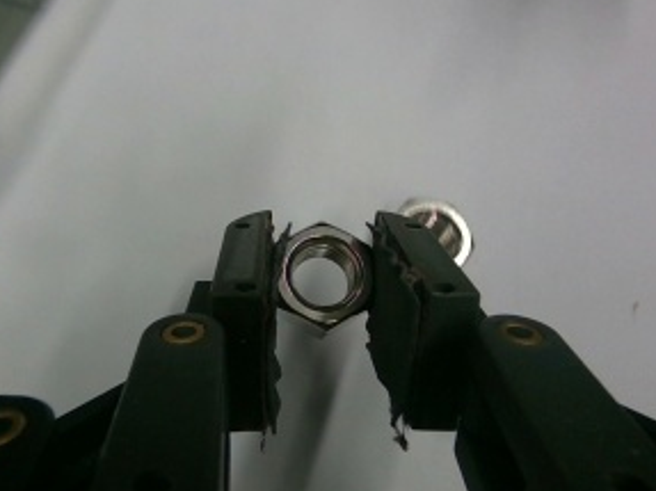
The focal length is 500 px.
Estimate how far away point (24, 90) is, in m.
0.150
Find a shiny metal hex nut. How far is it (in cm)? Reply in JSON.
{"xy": [321, 243], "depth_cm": 11.0}
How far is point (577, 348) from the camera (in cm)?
12.6
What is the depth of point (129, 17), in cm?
16.1
